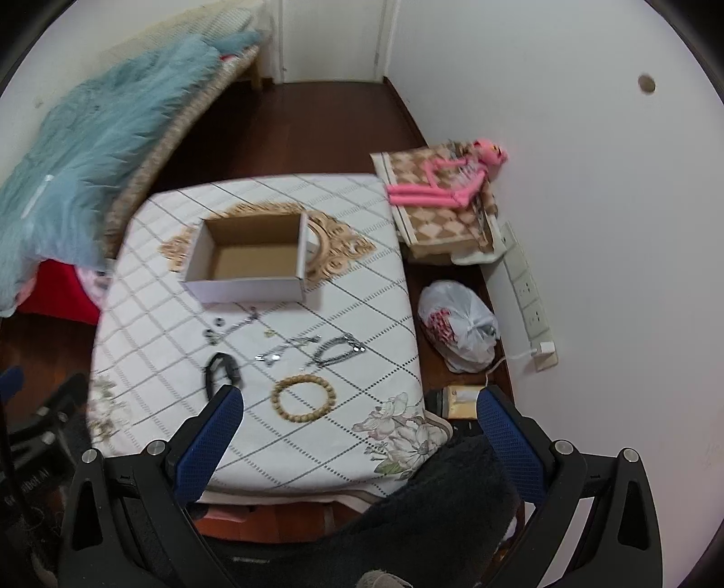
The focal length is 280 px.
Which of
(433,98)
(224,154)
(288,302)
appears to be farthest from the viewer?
(224,154)

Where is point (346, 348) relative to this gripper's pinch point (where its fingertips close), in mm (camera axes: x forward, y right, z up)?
(258, -20, -20)

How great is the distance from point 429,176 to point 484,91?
1.300 ft

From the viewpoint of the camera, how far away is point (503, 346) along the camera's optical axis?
79.7cm

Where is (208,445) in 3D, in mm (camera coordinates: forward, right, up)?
(74, -50, -46)

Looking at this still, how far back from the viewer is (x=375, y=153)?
4.254 ft

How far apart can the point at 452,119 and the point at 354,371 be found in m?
1.12

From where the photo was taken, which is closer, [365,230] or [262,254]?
[262,254]

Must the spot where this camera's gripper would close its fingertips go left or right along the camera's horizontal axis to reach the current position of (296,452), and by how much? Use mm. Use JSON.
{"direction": "left", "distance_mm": 83}

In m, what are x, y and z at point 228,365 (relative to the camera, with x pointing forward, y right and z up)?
(0.353, -0.183, -0.080)

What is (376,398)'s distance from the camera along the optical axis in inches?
14.16

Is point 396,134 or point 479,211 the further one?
point 396,134

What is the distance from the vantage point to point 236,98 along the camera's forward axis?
1572 mm

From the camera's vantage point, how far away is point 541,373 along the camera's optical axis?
24.08 inches

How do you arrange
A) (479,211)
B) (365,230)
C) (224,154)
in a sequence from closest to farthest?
(365,230) → (479,211) → (224,154)

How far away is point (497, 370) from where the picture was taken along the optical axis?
2.626 ft

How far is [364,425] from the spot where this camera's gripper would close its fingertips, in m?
0.24

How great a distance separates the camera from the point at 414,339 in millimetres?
403

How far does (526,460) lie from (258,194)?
1.887ft

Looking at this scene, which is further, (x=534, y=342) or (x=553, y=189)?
(x=534, y=342)

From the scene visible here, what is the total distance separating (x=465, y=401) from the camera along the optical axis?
70.6 centimetres

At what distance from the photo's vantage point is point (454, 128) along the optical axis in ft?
3.09

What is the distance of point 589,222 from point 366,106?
5.651ft

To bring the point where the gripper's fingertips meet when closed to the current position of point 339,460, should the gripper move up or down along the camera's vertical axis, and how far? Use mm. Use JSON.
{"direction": "down", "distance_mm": 158}

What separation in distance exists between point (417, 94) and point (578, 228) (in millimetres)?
1317

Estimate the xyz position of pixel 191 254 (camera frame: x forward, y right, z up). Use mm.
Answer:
(353, -249, 79)

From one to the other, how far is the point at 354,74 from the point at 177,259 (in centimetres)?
229.3
